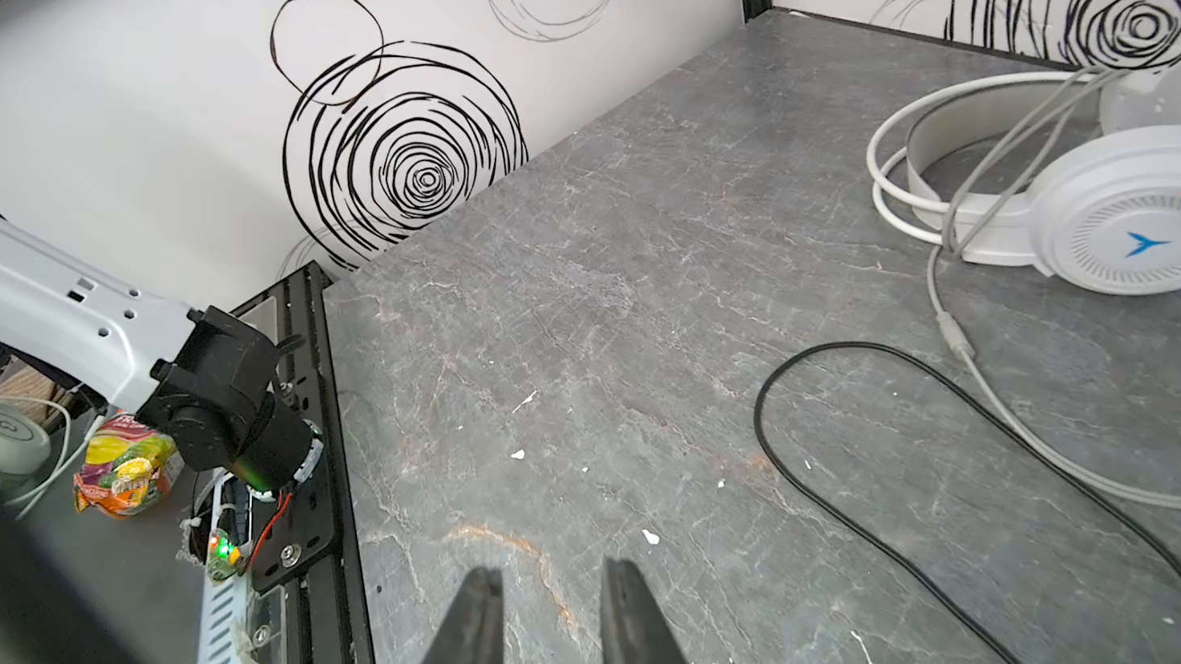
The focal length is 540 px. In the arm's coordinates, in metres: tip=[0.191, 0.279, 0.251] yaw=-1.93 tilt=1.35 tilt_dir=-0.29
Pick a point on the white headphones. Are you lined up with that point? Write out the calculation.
White headphones: at (1146, 211)
Spot straight below the gripper: below the picture
Gap right in the picture: about 0.285 m
Gap up in the picture: about 0.195 m
Picture right, in the arm's axes = (cos(yaw), sin(yaw)) = (cos(-1.93), sin(-1.93)) = (-0.352, -0.936)
Picture up, in the arm's axes = (-sin(yaw), cos(yaw)) = (0.936, -0.352)
Move = gap right * picture right + gap up * picture up = 0.285 * (-0.352, -0.936) + 0.195 * (0.936, -0.352) = (0.082, -0.335) m
New position = tip + move = (0.191, 0.279) + (0.082, -0.335) = (0.273, -0.056) m
Distance to move = sqrt(0.082^2 + (-0.335)^2) = 0.345 m
Lined up (within 0.02 m)? 0.345 >= 0.02, so no
